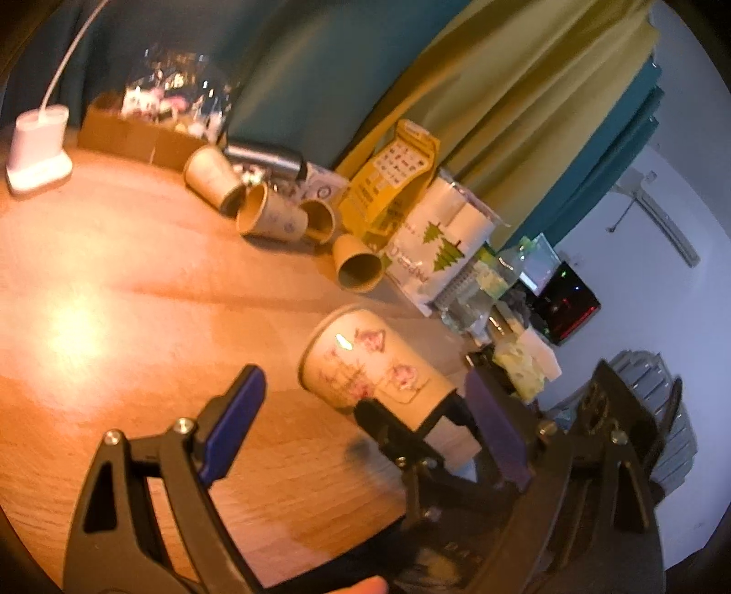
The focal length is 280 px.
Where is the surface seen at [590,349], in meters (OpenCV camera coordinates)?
(1.855, 0.437, 1.707)

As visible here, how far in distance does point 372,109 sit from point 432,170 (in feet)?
0.650

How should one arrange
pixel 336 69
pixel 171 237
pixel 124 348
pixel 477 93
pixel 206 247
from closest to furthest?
pixel 124 348 → pixel 171 237 → pixel 206 247 → pixel 336 69 → pixel 477 93

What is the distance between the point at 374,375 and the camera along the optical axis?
148 millimetres

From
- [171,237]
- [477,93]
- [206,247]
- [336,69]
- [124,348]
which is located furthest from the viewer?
[477,93]

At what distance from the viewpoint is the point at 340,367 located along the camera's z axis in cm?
15.6

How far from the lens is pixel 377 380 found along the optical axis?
14.6cm

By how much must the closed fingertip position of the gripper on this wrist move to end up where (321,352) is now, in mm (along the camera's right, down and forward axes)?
(-25, -1, 32)

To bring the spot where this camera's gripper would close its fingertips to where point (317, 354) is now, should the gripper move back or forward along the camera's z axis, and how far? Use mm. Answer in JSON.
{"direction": "forward", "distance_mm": 33}

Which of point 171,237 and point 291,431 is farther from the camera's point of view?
point 171,237

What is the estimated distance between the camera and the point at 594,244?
1.717 meters

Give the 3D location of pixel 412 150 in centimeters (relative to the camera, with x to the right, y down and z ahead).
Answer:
(9.7, -29.0, 50.1)

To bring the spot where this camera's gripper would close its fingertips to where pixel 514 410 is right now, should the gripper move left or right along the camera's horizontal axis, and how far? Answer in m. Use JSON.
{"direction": "right", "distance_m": 0.051}

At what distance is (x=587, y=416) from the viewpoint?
0.383 feet

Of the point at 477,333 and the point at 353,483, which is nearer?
the point at 353,483

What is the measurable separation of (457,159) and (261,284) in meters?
0.621

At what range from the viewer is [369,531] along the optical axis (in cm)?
17.1

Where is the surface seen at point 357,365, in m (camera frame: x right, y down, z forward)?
(-0.004, 0.039, 0.153)

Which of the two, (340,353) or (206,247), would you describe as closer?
(340,353)

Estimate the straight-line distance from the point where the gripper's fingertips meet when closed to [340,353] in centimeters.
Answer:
3.1

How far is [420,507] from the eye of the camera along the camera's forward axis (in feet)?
0.294

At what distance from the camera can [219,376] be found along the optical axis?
0.655 feet

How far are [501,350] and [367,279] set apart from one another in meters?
0.290

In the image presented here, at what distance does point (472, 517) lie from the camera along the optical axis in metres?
0.087

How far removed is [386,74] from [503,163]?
1.616 feet

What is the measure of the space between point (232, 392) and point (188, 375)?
129 millimetres

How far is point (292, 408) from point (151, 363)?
0.408 ft
